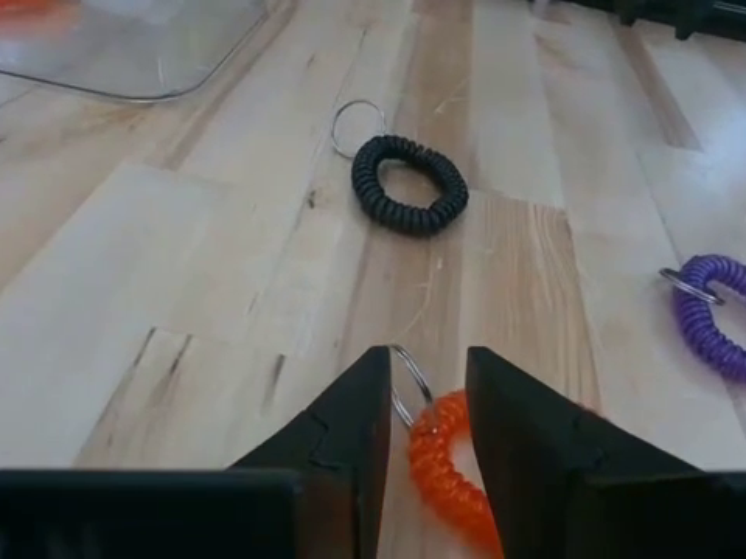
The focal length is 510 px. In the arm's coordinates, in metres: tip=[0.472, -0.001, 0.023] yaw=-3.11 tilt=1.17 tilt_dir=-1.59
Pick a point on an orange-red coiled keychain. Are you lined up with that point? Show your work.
Orange-red coiled keychain: pixel (456, 499)
Spot straight below the gripper: (416, 430)
Offset right in the picture ≈ 0.008 m
Offset up in the picture ≈ -0.017 m
Picture right, in the arm's axes = (cos(yaw), sin(yaw)) = (cos(-3.11), sin(-3.11)) = (-1.000, -0.032)
Picture up, in the arm's axes = (-sin(yaw), cos(yaw)) = (0.032, -1.000)
Move = offset right × picture right + offset up × picture up = 0.008 × (-1.000, -0.032) + (-0.017) × (0.032, -1.000) = (-0.009, 0.017) m
New position = tip + move = (0.472, -0.001) + (-0.009, 0.017) = (0.463, 0.016) m
Length of the move = √((-0.009)² + 0.017²) = 0.019 m
Lined up (within 0.02 m)? 0.019 < 0.02, so yes
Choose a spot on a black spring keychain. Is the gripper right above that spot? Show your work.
Black spring keychain: pixel (418, 222)
Spot straight below the gripper: (416, 430)
Offset right in the picture ≈ 0.003 m
Offset up in the picture ≈ 0.079 m
Picture right, in the arm's axes = (cos(yaw), sin(yaw)) = (cos(-3.11), sin(-3.11)) = (-1.000, -0.032)
Picture up, in the arm's axes = (-sin(yaw), cos(yaw)) = (0.032, -1.000)
Move = offset right × picture right + offset up × picture up = 0.003 × (-1.000, -0.032) + 0.079 × (0.032, -1.000) = (0.000, -0.079) m
New position = tip + move = (0.472, -0.001) + (0.000, -0.079) = (0.472, -0.080) m
Length of the move = √(0.000² + (-0.079)²) = 0.079 m
Lined up (within 0.02 m)? 0.079 ≥ 0.02, so no
